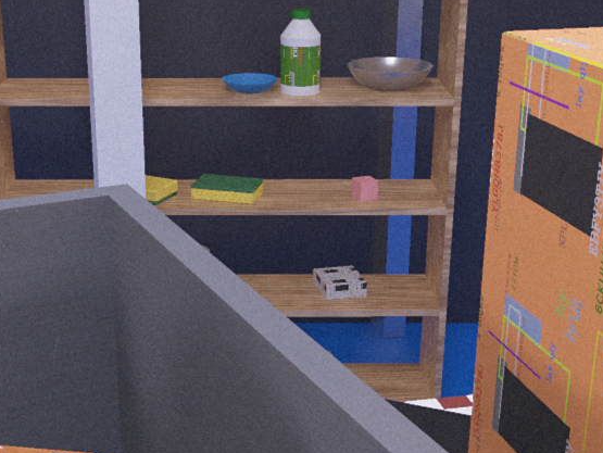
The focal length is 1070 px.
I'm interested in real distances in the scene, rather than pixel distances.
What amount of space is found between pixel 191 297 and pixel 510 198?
0.121 meters

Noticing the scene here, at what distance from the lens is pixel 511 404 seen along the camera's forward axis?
0.394 meters

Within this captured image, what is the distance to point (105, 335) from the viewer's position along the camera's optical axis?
1.645 feet

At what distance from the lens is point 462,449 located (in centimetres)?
58.9

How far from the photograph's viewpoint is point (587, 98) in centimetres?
32.9

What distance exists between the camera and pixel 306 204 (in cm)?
183.5

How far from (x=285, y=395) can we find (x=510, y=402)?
0.335 ft

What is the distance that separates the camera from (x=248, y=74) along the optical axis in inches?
72.41

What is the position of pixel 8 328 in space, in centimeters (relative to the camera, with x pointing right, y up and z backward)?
(-13.2, -4.6, -47.8)

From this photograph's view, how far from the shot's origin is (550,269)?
358mm

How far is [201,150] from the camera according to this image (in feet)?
8.522

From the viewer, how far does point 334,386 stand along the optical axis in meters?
0.312

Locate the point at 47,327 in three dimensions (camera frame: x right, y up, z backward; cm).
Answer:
(-11.7, -4.6, -48.6)

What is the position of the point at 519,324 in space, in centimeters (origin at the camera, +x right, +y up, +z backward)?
(7.7, -3.5, -38.2)
